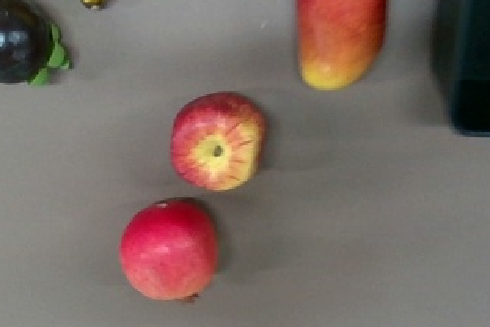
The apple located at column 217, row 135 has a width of 0.065 m.
